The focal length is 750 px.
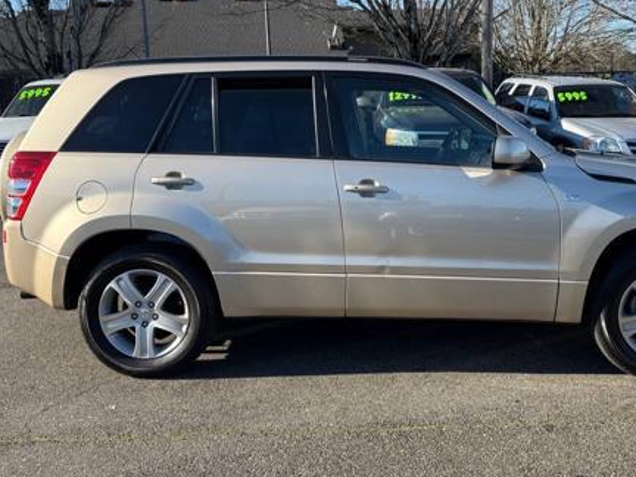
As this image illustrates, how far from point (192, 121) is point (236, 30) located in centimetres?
2487

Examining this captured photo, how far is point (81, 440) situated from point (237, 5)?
81.6 ft

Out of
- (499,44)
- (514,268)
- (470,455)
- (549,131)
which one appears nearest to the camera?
(470,455)

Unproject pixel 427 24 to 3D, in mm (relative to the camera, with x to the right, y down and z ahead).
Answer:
(1973, -3862, 13152)

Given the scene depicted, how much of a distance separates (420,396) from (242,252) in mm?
1276

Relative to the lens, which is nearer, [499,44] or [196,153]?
[196,153]

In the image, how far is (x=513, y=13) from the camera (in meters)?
23.8

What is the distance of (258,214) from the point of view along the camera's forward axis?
4.20 m

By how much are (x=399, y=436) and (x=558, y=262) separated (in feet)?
4.28

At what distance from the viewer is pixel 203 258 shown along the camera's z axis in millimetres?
4317

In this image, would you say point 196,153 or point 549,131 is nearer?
point 196,153

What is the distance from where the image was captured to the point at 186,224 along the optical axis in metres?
4.25

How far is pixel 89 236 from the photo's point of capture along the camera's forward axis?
436 centimetres

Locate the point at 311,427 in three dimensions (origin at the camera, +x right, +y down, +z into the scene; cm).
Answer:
(-3, 95, 382)

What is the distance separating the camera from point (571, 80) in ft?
37.9

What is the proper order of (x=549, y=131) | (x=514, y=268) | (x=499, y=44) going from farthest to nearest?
(x=499, y=44)
(x=549, y=131)
(x=514, y=268)

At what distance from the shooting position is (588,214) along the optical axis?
4.00m

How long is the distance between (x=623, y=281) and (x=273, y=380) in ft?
6.80

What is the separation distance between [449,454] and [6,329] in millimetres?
3486

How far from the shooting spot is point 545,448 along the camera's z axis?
3486 mm

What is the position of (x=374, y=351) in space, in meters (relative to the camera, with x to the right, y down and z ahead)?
(0.37, 0.72, 4.80)

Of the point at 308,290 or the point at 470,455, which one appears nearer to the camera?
the point at 470,455

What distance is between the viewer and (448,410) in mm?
3919
